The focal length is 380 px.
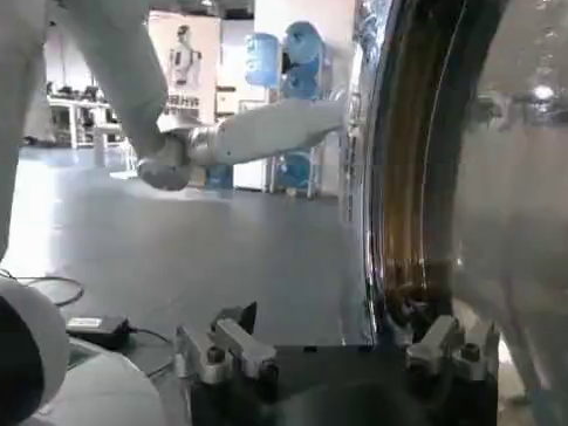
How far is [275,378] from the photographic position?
0.127 metres

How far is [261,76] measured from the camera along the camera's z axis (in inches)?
120.99

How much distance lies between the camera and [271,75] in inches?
120.59

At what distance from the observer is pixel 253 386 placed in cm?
12.5

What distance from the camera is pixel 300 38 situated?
9.679 feet

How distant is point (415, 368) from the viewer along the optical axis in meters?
0.129

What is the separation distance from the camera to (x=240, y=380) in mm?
127

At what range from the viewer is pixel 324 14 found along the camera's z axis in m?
3.108

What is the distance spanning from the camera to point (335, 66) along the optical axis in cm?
312.5
